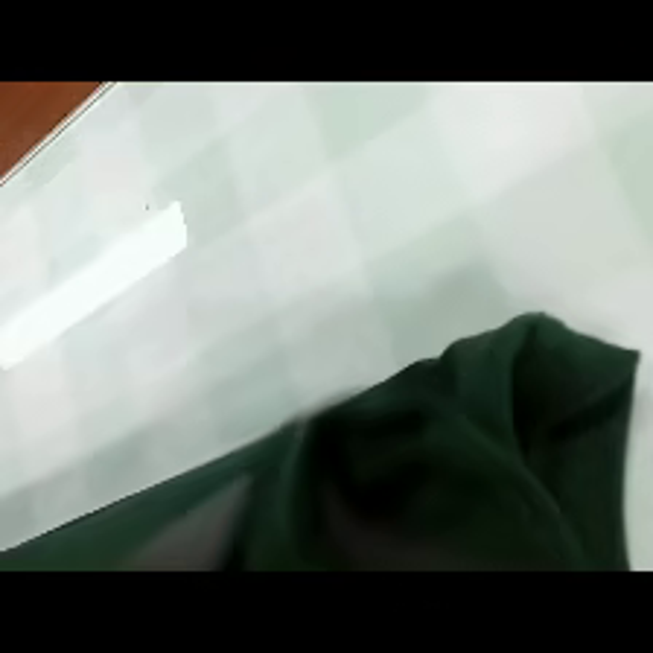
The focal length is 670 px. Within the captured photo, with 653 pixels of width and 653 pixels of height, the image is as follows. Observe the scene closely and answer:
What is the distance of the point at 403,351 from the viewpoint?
217 millimetres

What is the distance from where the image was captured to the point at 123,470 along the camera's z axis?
28.3cm

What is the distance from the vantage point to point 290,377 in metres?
0.24

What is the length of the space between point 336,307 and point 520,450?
8.3cm

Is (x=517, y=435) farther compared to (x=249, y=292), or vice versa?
(x=249, y=292)

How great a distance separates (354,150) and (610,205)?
87mm

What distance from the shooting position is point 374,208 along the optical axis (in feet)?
0.74

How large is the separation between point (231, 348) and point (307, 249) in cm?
4.8

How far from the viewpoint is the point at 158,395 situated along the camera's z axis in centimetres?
27.2

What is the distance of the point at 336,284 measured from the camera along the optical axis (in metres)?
0.23

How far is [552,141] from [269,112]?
10.8 centimetres

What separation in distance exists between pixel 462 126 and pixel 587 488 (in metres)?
0.12

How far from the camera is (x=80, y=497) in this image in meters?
0.29

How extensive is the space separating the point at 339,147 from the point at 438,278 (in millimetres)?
64

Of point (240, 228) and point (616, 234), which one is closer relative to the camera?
point (616, 234)

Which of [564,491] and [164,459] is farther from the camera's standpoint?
[164,459]

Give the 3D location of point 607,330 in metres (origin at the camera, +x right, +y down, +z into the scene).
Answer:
(0.090, -0.009, 0.185)

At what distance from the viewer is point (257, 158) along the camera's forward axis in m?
0.26

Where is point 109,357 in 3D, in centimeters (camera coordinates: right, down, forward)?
(-7.6, -0.3, 29.4)

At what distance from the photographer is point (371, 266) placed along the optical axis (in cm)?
22.5

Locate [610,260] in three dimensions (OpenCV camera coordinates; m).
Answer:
(0.091, -0.029, 0.187)
